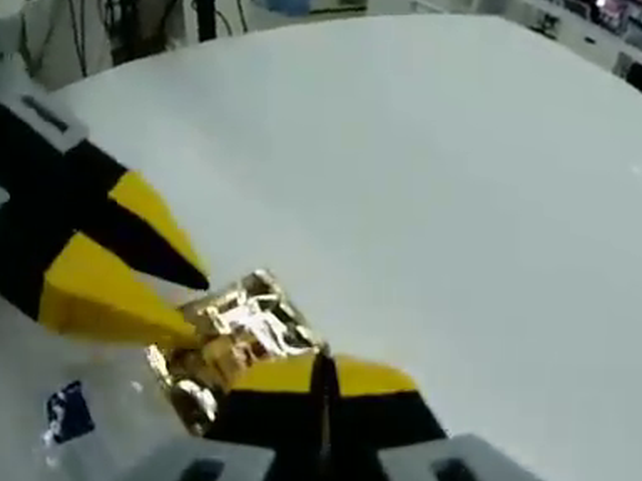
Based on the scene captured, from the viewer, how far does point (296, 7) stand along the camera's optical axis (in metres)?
2.75

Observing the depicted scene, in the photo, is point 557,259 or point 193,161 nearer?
point 557,259

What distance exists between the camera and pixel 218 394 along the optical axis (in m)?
0.12

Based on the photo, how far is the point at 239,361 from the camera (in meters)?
0.12

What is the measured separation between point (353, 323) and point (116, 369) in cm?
9.9

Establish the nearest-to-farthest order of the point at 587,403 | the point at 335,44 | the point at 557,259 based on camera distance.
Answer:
1. the point at 587,403
2. the point at 557,259
3. the point at 335,44

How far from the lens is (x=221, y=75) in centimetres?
28.7

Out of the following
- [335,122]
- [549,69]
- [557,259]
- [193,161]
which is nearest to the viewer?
[557,259]

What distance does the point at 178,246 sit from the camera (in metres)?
0.11

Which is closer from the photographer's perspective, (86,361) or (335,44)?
(86,361)

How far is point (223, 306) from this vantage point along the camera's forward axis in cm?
13.7

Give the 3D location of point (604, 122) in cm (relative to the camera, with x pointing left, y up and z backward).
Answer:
(-36.6, 13.9, -32.2)

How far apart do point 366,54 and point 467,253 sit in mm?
279

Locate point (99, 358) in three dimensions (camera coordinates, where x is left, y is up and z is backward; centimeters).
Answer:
(9.0, -5.1, -11.7)

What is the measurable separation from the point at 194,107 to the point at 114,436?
0.23m

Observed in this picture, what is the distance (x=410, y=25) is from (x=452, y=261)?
46.6cm

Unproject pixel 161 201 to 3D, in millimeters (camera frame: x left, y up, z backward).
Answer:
(59, 13, -119)

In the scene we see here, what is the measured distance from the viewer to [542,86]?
36.3 cm

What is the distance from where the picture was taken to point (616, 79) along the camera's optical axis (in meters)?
0.53

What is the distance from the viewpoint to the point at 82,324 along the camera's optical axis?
0.246 ft

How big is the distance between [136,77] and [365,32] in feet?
0.99

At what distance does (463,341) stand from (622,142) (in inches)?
14.54

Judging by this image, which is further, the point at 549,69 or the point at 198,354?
the point at 549,69
